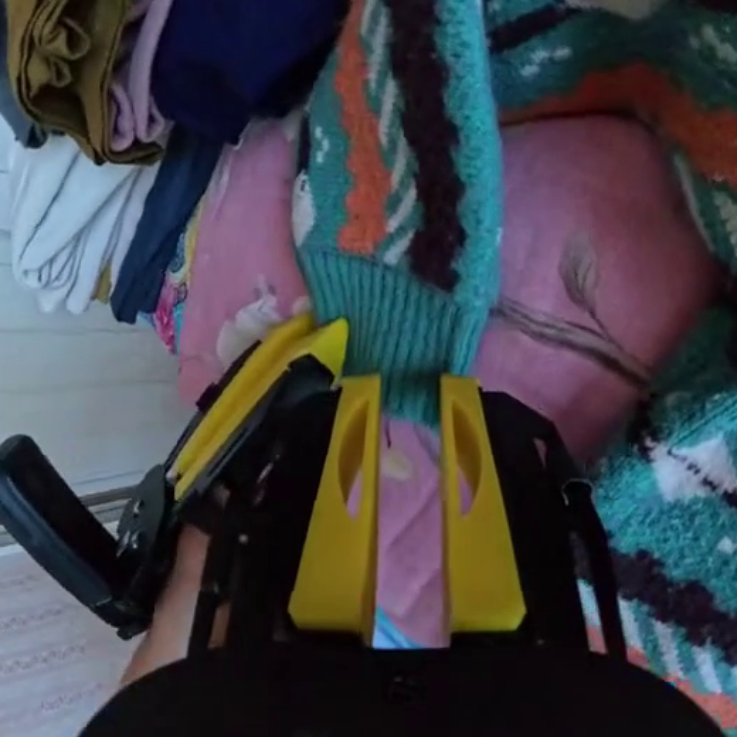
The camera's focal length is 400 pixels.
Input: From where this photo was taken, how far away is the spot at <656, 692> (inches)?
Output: ~1.4 inches
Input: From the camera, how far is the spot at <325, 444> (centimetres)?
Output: ~9.3 centimetres
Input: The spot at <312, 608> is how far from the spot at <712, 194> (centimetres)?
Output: ~13.2 centimetres
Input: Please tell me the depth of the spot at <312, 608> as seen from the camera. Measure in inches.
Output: ~2.4 inches
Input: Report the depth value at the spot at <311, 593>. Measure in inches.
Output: ~2.5 inches
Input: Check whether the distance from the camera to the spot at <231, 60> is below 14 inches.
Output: Yes
